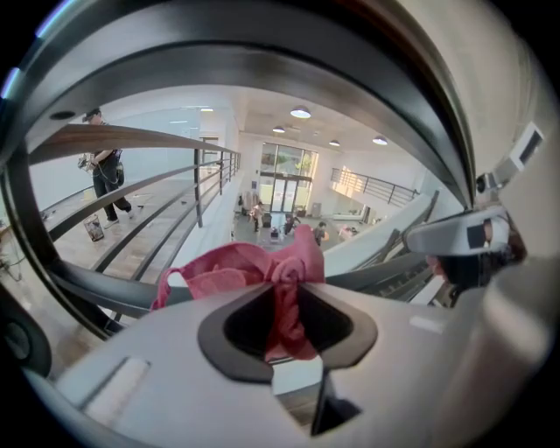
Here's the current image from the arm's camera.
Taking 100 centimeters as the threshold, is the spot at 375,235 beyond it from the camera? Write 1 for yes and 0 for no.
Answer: 1
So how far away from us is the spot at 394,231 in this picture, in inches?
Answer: 97.8 inches from the camera.
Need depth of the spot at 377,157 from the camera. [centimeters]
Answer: Around 476.8 centimeters.
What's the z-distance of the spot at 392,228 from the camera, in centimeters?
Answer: Roughly 246.6 centimeters from the viewpoint.
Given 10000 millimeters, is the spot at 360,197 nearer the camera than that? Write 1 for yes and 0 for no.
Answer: 1
